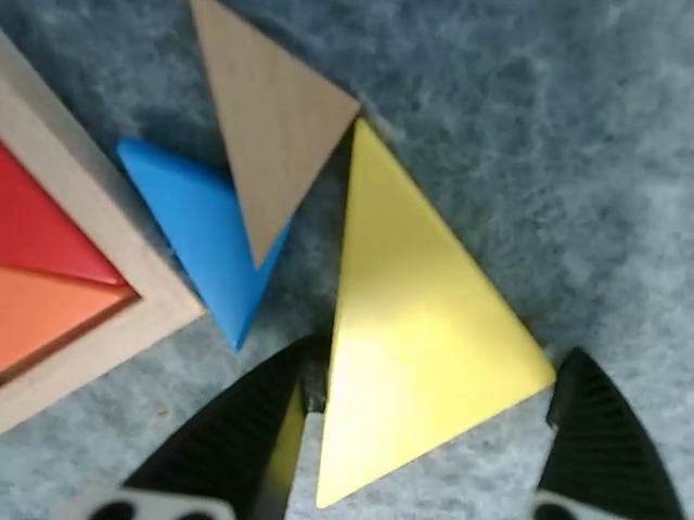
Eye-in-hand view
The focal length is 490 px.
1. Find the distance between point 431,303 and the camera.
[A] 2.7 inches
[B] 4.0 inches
B
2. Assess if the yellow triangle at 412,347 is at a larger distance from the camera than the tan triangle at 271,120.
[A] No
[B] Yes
B
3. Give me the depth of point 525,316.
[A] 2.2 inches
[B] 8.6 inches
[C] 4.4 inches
C
